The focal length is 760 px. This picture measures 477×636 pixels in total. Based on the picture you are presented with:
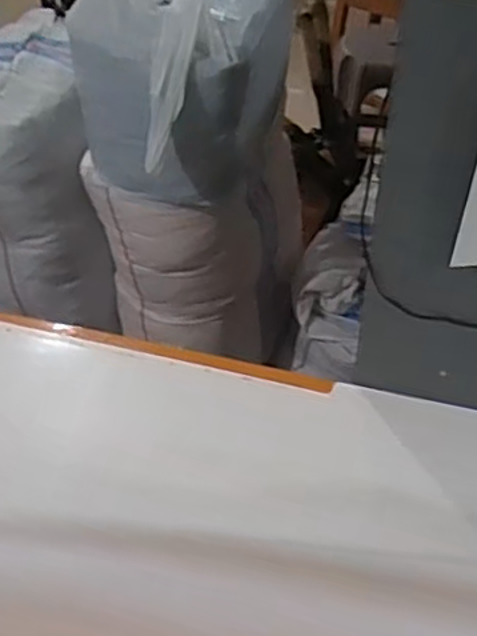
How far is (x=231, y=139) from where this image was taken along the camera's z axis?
1328mm

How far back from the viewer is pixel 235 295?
165.3cm

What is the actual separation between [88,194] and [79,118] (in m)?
0.142

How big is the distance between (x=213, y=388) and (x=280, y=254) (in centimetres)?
87.0

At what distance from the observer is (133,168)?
4.492 ft

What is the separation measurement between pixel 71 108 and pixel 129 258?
0.309 metres

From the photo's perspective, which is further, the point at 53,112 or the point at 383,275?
the point at 53,112

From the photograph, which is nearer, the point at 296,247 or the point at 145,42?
the point at 145,42

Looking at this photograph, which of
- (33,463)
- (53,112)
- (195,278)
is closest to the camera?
(33,463)

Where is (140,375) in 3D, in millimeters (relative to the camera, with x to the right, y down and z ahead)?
(-122, 71, 943)

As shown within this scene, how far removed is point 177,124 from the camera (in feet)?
4.165

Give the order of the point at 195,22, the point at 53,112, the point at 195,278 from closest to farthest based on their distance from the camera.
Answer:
the point at 195,22 < the point at 53,112 < the point at 195,278

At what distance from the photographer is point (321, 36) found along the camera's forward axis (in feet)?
5.991

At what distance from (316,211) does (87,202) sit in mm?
790

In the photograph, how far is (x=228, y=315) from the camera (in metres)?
1.678

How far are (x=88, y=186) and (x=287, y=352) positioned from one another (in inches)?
26.17

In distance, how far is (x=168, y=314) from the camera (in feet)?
5.273

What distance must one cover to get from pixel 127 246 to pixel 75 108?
0.278 meters

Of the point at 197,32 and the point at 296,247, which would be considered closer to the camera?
the point at 197,32

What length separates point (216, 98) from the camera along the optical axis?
125.7 centimetres

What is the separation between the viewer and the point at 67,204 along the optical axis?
1.508 meters

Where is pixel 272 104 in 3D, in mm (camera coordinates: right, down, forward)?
(68, -428, 1548)

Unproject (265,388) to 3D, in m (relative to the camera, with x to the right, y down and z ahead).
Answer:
(0.032, 0.084, 0.906)
